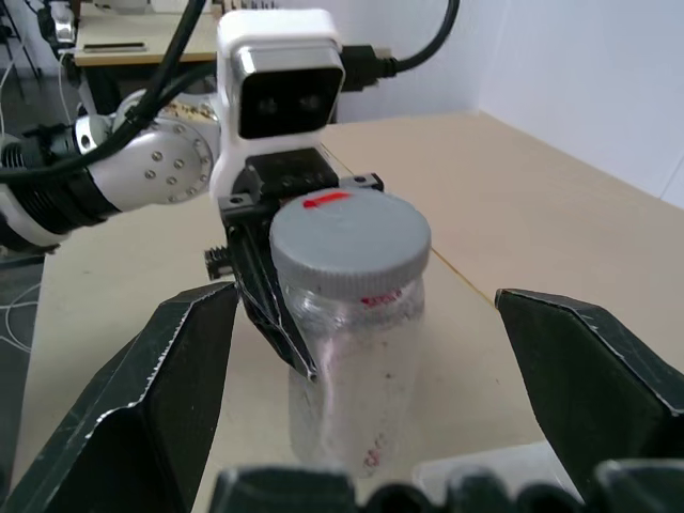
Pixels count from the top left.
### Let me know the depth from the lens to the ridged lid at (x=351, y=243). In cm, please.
The ridged lid at (x=351, y=243) sits about 11.9 centimeters away.

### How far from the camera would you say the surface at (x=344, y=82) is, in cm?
17.2 centimeters from the camera.

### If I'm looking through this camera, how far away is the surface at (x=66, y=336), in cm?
Depth: 34.4 centimeters.

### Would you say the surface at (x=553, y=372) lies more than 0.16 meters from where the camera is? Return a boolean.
false

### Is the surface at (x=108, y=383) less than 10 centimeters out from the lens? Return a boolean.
true

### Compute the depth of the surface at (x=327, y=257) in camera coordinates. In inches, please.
Maybe 4.5 inches.

